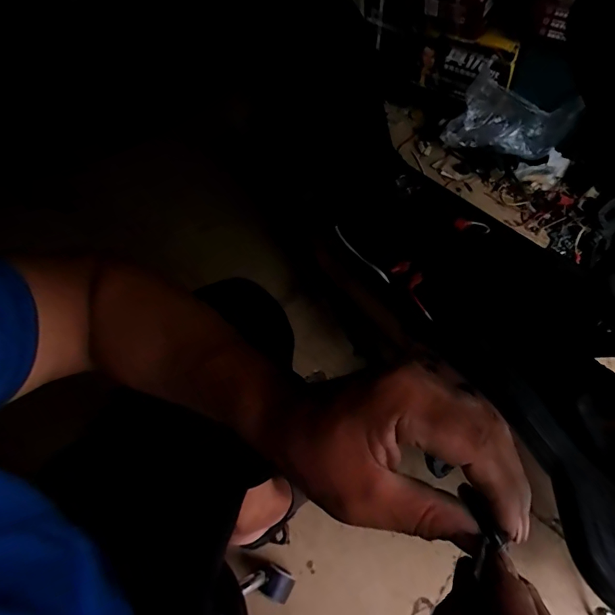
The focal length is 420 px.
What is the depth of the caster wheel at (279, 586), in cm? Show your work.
Endpoints: (260, 568), (294, 585)
Physical size ≈ 6.1 cm
Apparent size = sqrt((294 - 260)^2 + (585 - 568)^2) = 38 px
Distance = focal length * physical size / apparent size = 420 * 6.1 / 38 = 67.4 cm
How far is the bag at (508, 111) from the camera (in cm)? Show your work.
Endpoints: (466, 93), (572, 128)
Physical size ≈ 30.6 cm
Apparent size = sqrt((572 - 466)^2 + (128 - 93)^2) = 112 px
Distance = focal length * physical size / apparent size = 420 * 30.6 / 112 = 114.8 cm
